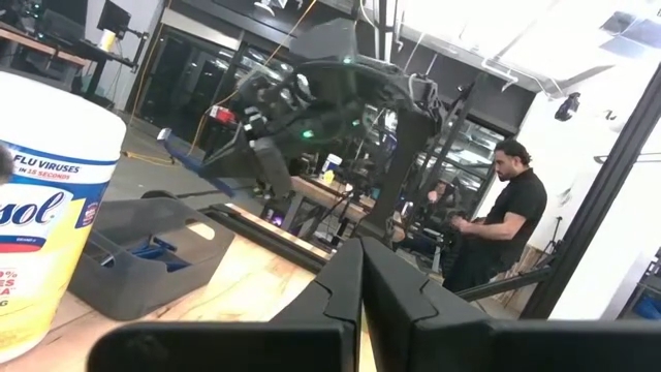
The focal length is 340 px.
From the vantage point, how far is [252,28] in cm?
434.9

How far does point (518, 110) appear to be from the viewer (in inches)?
153.83

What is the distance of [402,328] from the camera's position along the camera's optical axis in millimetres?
65

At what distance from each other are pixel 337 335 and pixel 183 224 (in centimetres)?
58.9

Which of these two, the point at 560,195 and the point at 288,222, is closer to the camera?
the point at 288,222

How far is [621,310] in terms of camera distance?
305.2 cm

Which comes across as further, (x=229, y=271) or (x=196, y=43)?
(x=196, y=43)

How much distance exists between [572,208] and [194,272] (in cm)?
412.9

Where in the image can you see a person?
(507,223)

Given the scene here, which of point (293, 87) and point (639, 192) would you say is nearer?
point (293, 87)

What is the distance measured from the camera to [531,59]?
11.624ft

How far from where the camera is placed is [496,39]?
3.48m

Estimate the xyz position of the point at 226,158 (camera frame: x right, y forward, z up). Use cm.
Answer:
(-12.6, 39.6, 3.7)

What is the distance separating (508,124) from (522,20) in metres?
1.23

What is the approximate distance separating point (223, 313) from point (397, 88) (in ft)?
1.23

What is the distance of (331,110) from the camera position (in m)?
0.39

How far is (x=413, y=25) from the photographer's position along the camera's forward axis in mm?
3876

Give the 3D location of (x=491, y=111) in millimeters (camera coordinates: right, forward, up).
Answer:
(1870, 3941, 928)
